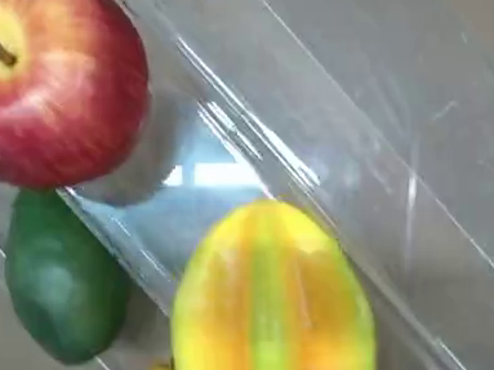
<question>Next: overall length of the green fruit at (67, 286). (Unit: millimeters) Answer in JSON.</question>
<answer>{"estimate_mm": 75}</answer>
